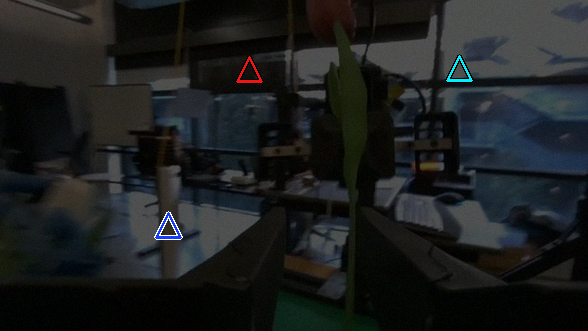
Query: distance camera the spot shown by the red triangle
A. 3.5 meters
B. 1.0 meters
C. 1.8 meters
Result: A
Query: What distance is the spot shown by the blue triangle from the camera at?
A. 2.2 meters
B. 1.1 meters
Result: A
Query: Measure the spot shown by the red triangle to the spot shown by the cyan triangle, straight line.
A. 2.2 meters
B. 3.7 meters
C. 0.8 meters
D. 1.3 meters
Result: A
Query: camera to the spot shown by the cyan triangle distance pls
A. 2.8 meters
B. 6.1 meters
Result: A
